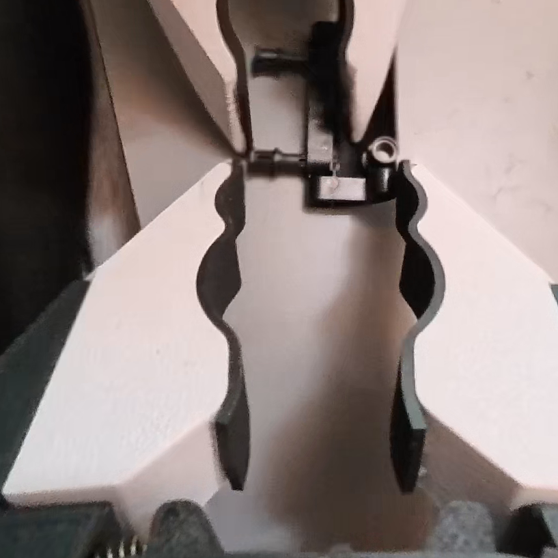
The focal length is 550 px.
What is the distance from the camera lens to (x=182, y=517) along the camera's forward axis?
6.3 cm

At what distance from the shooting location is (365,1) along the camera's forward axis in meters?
0.122

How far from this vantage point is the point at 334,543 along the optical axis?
14.0 centimetres

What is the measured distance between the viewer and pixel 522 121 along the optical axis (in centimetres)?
15.8

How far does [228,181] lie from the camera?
0.392 feet

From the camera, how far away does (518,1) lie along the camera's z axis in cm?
16.5

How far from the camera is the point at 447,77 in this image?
160 millimetres

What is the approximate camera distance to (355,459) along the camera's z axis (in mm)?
143

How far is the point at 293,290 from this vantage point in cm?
15.0
